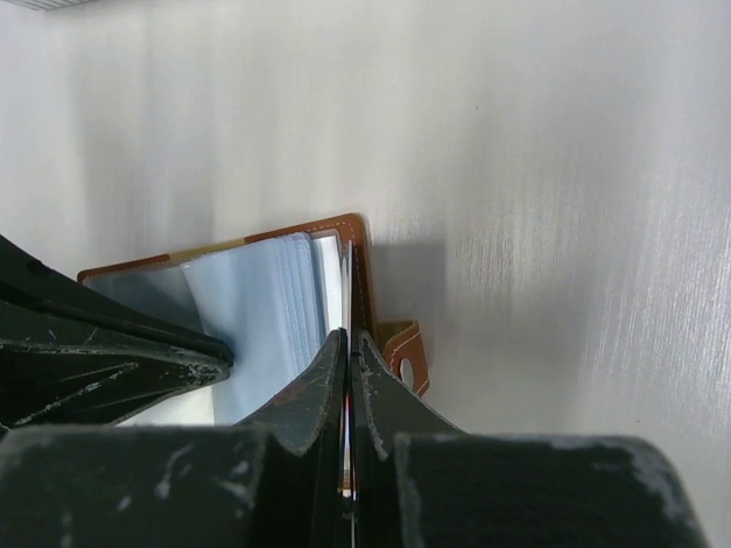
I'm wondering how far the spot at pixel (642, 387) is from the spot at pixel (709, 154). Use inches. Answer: They're about 2.5 in apart.
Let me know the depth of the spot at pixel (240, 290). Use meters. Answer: 0.192 m or so.
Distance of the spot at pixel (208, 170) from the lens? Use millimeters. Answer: It's 205 mm away.
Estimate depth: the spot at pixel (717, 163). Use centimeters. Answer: It's roughly 11.3 cm from the lens.
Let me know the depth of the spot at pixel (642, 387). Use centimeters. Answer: I'd say 12.4 cm.
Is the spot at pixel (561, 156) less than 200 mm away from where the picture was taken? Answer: yes
